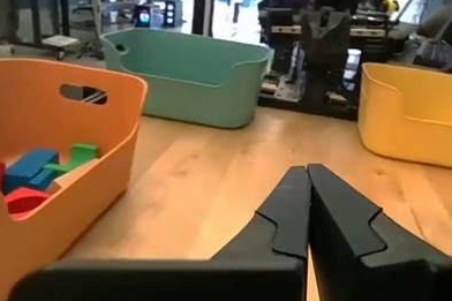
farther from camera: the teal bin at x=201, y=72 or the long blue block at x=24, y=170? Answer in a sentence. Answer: Of the teal bin at x=201, y=72 and the long blue block at x=24, y=170, the more distant from the viewpoint is the teal bin.
